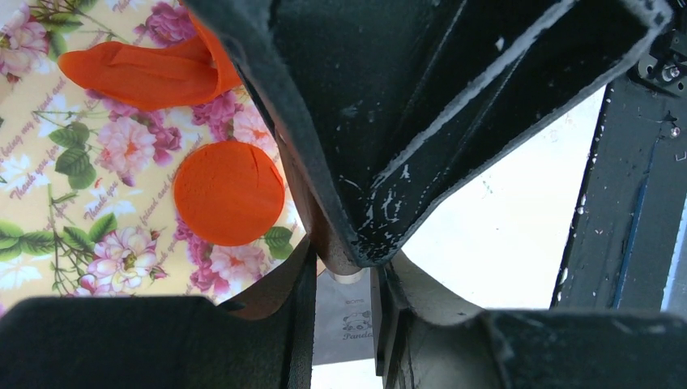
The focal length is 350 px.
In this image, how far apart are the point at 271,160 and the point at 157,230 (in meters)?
0.079

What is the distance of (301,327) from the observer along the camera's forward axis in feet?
0.274

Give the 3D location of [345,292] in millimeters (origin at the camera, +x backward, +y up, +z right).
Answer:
(-186, -52, -2)

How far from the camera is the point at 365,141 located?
62mm

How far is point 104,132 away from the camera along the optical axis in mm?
197

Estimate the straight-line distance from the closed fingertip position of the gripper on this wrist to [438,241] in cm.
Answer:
13.5

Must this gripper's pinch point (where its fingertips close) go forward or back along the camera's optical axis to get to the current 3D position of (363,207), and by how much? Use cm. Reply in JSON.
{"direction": "back", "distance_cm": 7.3}

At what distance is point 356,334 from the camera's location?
0.652 ft

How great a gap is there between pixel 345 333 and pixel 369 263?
0.387 feet

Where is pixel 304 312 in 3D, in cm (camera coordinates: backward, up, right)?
(-8.9, -3.0, -1.1)

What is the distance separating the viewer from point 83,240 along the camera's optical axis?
195mm

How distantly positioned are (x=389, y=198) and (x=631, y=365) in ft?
0.167

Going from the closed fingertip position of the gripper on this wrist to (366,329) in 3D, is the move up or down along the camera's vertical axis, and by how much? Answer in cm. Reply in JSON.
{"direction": "down", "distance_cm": 5.7}

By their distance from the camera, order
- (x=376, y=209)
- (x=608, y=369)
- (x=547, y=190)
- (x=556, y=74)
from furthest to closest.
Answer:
1. (x=547, y=190)
2. (x=376, y=209)
3. (x=556, y=74)
4. (x=608, y=369)

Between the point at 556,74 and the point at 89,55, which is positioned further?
the point at 89,55

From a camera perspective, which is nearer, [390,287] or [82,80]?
[390,287]

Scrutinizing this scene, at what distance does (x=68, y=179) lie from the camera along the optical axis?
0.632 ft

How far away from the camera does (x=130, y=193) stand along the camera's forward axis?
0.660 ft

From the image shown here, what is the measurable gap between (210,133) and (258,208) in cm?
5.4

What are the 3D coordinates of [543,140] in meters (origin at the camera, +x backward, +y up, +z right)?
(-0.290, 0.045, 0.161)

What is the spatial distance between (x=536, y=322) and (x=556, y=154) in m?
0.309

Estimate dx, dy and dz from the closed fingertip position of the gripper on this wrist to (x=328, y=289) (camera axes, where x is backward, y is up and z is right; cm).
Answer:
(-3.5, -3.1, -1.1)

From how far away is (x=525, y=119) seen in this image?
0.066 metres

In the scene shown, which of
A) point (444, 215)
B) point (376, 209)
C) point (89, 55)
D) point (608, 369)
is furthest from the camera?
point (444, 215)

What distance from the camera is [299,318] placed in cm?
7.9

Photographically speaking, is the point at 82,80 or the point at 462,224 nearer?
the point at 82,80

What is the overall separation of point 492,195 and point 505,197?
13 millimetres
